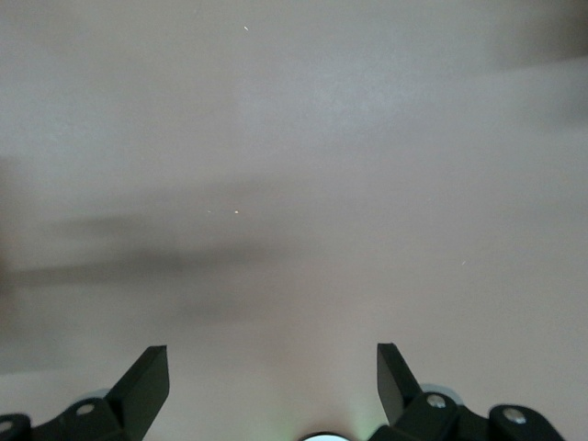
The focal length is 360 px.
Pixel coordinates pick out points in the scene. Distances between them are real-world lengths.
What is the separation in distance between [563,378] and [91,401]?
817 mm

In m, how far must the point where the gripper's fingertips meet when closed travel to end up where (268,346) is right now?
0.51

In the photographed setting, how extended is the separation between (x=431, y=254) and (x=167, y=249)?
1.462 ft

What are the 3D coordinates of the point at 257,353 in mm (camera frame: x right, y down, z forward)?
(-71, 240, 648)

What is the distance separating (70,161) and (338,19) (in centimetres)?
47.1

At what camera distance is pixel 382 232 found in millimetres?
591

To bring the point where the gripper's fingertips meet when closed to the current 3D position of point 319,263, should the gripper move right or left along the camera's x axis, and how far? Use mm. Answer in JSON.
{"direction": "right", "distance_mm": 50}

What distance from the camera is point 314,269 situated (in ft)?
1.99

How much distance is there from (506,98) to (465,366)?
46.8 centimetres

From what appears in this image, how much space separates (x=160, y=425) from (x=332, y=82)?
70.5 cm

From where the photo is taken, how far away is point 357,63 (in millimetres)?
528

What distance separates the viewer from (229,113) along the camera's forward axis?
547 mm

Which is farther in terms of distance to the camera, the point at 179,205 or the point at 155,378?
the point at 179,205

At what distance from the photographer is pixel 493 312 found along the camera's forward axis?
62.4 cm

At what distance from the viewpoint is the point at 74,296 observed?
62.3cm

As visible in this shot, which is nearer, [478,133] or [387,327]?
[478,133]

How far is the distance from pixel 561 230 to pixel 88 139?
78.5 cm

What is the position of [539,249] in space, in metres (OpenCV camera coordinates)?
(0.411, 0.047, 0.596)

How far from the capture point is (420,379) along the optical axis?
2.162 ft

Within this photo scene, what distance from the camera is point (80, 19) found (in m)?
0.52

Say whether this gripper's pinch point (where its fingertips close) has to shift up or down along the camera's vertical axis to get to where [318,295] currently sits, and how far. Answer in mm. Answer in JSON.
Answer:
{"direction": "down", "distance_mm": 68}

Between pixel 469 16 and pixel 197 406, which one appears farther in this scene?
pixel 197 406

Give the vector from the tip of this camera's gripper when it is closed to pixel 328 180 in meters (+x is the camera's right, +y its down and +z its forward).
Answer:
(0.062, -0.126, 0.407)

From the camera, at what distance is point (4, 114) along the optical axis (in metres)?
0.55

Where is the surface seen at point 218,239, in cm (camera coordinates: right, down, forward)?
(-13.1, 2.9, 59.6)

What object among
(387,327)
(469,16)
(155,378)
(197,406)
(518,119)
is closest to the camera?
(155,378)

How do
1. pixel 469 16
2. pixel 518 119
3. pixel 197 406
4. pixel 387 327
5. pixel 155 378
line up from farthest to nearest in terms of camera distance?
pixel 197 406 → pixel 387 327 → pixel 518 119 → pixel 469 16 → pixel 155 378
